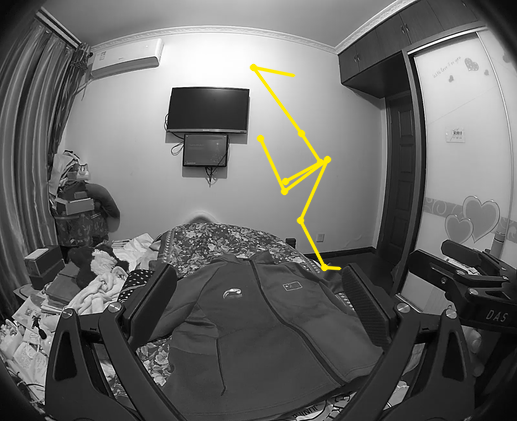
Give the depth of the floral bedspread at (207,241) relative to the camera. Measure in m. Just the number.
0.97
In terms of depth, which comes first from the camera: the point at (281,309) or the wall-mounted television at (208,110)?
point at (281,309)
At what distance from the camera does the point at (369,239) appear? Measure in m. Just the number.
2.29
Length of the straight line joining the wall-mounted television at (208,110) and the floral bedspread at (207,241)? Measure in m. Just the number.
1.24
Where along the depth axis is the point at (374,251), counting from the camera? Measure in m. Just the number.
2.24
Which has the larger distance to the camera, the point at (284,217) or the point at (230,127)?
point at (284,217)
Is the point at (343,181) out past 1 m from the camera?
yes
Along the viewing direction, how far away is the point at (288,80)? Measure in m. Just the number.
1.73
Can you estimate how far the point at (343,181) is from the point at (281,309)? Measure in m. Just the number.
1.85
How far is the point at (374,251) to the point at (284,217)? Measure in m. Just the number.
1.36
